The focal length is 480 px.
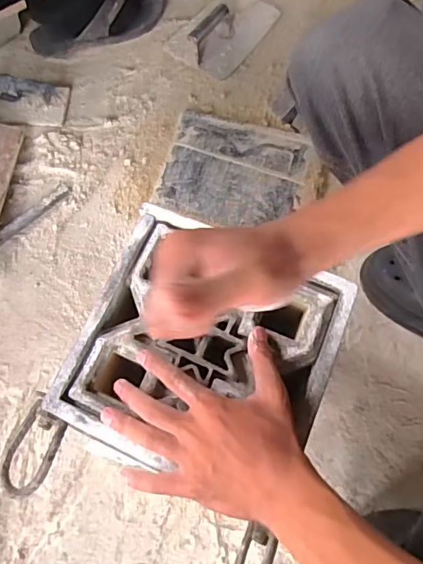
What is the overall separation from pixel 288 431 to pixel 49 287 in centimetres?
45.0

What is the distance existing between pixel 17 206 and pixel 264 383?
0.530 meters

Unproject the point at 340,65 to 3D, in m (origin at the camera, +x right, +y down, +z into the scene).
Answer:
(0.104, -0.175, 0.381)

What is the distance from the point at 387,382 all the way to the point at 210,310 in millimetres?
517

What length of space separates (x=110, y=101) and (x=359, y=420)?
26.07 inches

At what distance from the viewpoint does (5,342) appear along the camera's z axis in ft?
2.246

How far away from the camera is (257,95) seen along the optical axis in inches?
34.11

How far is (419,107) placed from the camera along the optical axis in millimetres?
377

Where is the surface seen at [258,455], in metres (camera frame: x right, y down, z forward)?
(0.036, 0.134, 0.394)

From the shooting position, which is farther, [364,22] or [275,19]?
[275,19]

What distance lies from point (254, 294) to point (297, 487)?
184 mm

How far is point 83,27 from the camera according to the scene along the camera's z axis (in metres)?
0.863

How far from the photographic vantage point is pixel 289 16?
3.051ft

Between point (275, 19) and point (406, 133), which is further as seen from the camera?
point (275, 19)

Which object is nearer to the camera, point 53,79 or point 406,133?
point 406,133

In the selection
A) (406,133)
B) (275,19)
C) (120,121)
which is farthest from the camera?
(275,19)

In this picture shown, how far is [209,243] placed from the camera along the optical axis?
0.268 metres

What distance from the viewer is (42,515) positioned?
626 mm

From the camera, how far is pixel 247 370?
1.533 ft

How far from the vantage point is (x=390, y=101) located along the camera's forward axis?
1.244ft

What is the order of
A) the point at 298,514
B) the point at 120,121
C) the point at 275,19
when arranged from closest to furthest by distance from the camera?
the point at 298,514
the point at 120,121
the point at 275,19

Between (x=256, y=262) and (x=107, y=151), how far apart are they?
621 mm

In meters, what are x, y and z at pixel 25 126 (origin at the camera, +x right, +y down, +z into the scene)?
(-0.325, -0.272, 0.802)
